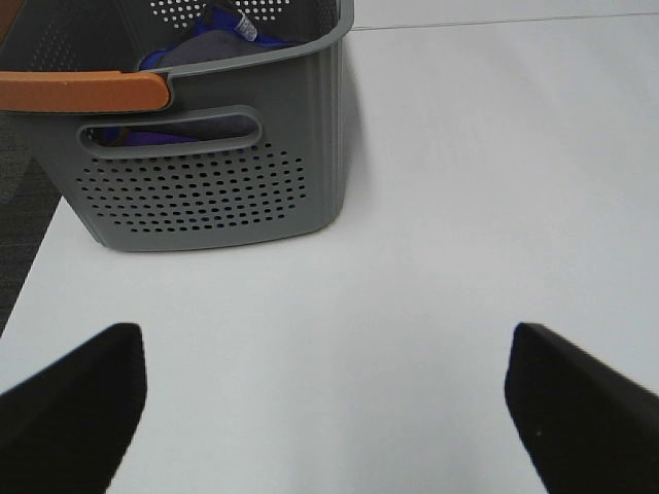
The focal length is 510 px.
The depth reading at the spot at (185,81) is 29.9 centimetres.
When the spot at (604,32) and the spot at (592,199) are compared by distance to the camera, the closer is the spot at (592,199).
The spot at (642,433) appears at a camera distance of 7.5 centimetres.
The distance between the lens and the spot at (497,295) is 39.9 centimetres.
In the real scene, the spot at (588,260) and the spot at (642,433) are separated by 37.7 centimetres, point to point.
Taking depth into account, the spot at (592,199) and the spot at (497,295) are 14.0 centimetres apart.
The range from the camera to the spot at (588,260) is 41.4 centimetres.
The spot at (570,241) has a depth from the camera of 42.7 centimetres.
